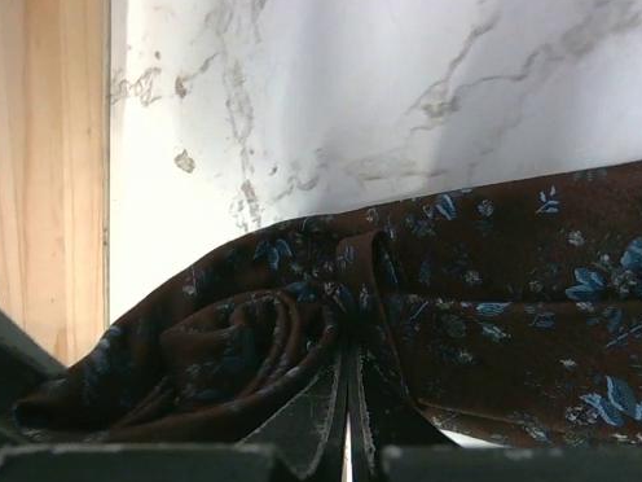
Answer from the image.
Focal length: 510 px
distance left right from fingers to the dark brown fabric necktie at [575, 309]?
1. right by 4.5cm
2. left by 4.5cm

1. right by 4.5cm

